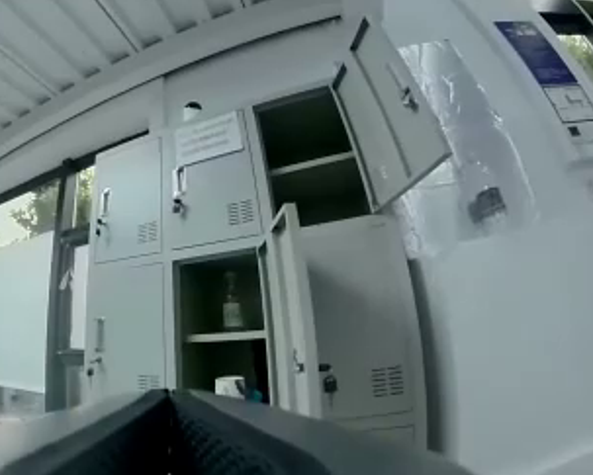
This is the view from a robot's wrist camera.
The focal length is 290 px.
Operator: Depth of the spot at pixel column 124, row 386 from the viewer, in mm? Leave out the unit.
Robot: 668
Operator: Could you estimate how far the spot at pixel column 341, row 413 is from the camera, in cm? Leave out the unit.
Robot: 64.6
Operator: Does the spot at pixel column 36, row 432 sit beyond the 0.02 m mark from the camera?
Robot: yes
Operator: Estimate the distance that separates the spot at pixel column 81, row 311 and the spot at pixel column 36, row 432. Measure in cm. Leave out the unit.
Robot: 199.2
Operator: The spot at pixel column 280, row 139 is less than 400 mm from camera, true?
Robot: no
